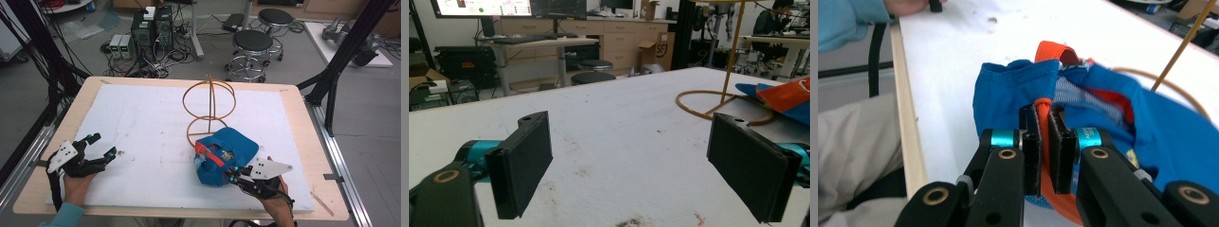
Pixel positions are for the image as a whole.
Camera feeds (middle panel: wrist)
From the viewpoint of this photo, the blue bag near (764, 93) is 0.33 metres away.
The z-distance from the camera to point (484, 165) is 0.07 metres.
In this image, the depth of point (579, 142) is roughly 0.25 metres.
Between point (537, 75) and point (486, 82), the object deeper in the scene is point (486, 82).
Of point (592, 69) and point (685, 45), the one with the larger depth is point (685, 45).
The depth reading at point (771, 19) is 2.48 metres.
